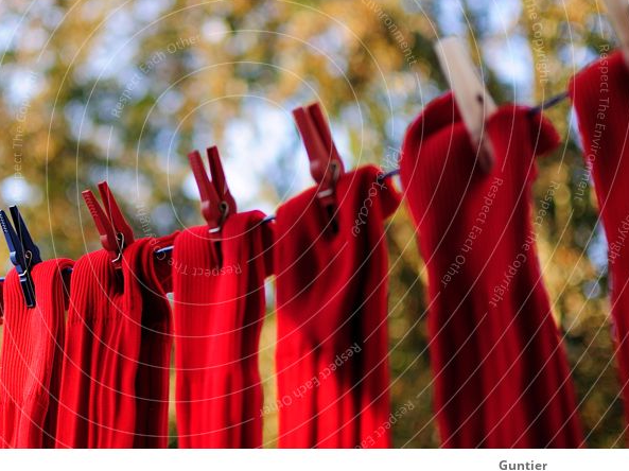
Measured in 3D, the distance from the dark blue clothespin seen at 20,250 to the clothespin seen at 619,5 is 401 mm.
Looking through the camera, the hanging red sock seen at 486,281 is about 726 mm away.
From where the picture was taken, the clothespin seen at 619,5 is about 713 mm away.
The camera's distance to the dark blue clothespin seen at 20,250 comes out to 895 mm.
